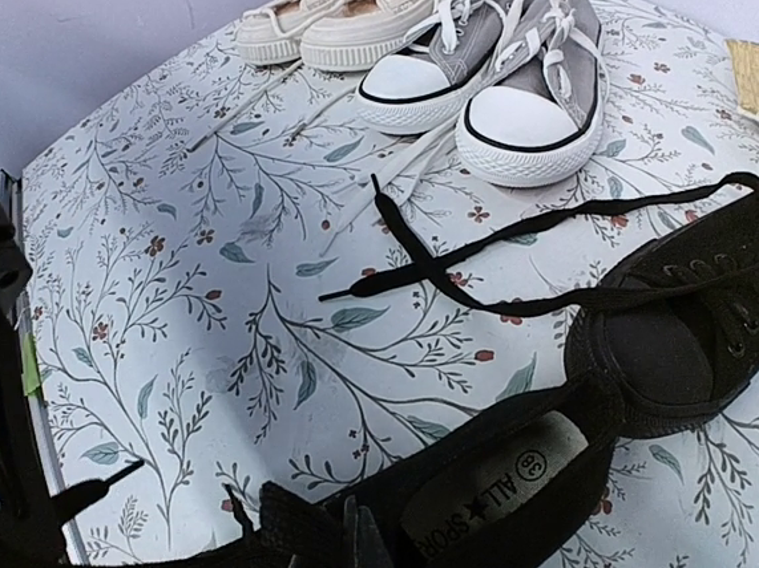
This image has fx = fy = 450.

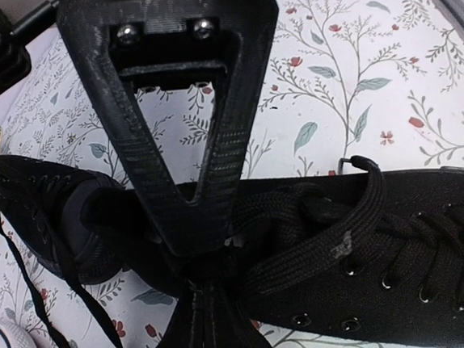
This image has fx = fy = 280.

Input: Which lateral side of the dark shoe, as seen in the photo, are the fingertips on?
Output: right
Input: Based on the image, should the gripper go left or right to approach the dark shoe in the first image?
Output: right
